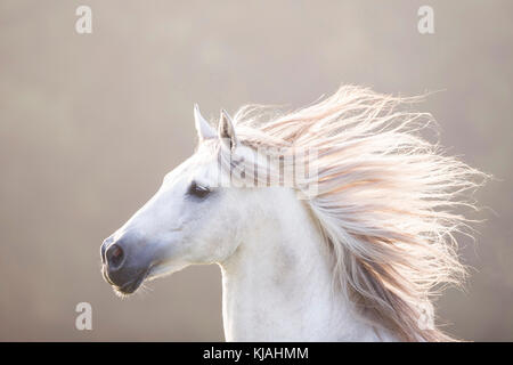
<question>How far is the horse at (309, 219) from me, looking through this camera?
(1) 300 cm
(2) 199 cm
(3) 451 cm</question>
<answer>(1) 300 cm</answer>
